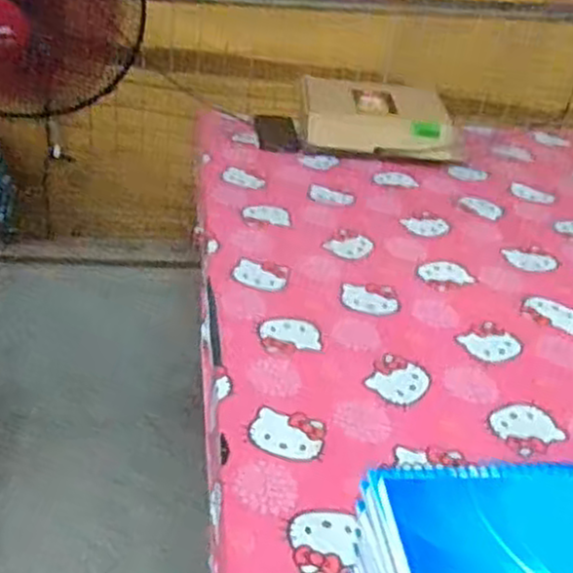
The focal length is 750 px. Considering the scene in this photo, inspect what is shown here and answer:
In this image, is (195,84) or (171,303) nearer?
(195,84)

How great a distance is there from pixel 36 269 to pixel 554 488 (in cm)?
163.5

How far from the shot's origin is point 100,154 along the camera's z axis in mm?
1708

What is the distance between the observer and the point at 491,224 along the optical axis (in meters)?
1.296

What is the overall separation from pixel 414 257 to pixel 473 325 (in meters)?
0.186

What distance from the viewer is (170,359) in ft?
6.131

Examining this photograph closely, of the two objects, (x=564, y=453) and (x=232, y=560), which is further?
(x=564, y=453)

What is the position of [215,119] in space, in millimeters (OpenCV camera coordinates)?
(-148, -334, 1546)

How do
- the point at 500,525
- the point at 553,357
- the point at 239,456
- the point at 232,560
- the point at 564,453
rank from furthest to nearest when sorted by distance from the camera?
1. the point at 553,357
2. the point at 564,453
3. the point at 239,456
4. the point at 232,560
5. the point at 500,525

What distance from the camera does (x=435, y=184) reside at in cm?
142.8

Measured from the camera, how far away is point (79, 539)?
1624 millimetres

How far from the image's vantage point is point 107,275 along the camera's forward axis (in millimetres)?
1872

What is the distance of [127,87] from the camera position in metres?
1.592

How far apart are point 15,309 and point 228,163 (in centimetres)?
79.8

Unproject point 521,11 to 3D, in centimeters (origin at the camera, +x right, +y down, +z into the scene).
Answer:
(49.1, -57.7, 171.8)

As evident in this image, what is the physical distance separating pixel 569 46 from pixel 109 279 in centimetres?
117.7

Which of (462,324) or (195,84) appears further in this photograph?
(195,84)

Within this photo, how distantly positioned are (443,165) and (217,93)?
0.516 metres

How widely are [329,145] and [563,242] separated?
46.2 centimetres

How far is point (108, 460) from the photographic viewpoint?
179.5 cm

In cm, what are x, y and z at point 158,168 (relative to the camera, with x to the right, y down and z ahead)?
(-30.2, -27.1, 174.8)

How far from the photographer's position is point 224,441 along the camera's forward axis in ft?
2.527

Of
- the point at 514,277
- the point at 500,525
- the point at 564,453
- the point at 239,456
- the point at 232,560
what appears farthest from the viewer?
the point at 514,277
